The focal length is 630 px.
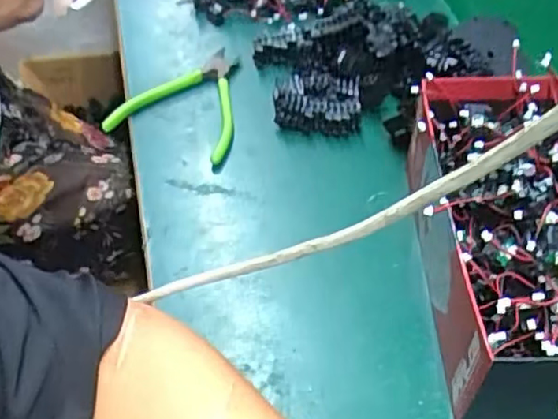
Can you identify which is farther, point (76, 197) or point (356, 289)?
point (76, 197)

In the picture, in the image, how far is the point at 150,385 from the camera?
0.319m

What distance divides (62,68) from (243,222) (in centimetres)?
105.0

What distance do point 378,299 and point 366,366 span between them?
2.10 inches

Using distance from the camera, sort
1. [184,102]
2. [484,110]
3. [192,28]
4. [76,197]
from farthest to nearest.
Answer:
[76,197] → [192,28] → [184,102] → [484,110]

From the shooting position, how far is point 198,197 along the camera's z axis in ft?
1.696

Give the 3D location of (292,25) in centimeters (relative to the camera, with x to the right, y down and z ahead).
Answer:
(1.4, -17.4, 62.8)

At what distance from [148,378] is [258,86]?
346mm

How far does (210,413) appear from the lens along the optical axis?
0.312m

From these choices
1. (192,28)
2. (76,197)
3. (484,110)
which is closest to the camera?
(484,110)

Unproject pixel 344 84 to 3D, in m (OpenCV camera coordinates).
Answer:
(0.059, -0.108, 0.568)

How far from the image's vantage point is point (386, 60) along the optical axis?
57.3 cm

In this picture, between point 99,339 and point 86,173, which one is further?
point 86,173

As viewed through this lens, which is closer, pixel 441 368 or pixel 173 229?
pixel 441 368

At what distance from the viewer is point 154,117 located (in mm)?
575

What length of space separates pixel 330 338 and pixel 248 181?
16.1 centimetres

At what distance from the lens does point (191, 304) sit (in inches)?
17.90

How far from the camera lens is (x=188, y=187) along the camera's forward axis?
52.2 cm

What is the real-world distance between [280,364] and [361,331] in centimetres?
6.3

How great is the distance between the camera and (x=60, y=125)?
94.3cm

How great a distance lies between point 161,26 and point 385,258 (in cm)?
35.2

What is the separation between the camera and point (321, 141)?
0.559 metres

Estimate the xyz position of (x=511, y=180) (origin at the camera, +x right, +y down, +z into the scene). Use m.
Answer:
(0.145, -0.018, 0.391)
